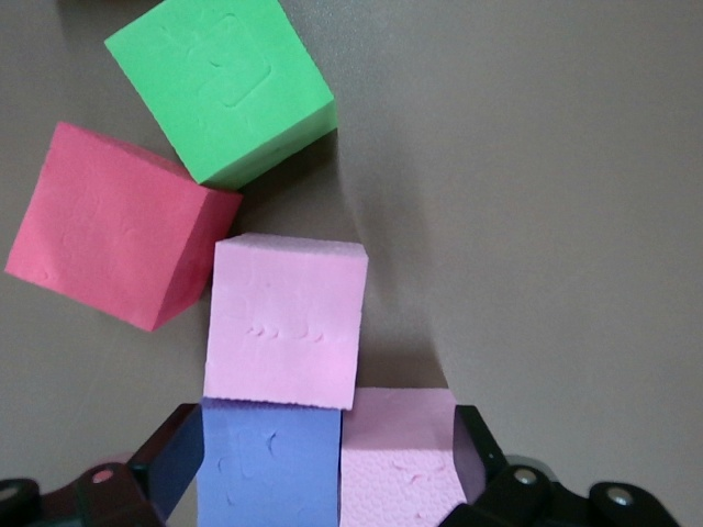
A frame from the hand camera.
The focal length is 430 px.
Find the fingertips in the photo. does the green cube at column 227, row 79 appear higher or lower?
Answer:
The green cube at column 227, row 79 is higher in the photo.
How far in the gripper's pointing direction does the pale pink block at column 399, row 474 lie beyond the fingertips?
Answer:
0.4 in ahead.
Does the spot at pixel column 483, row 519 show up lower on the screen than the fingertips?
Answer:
Yes.
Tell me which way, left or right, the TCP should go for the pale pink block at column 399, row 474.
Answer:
Right, I think.
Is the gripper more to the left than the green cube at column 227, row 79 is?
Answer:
no
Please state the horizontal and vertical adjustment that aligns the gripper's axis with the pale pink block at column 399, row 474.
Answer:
Move 1.1 in to the right and 1.0 in down.
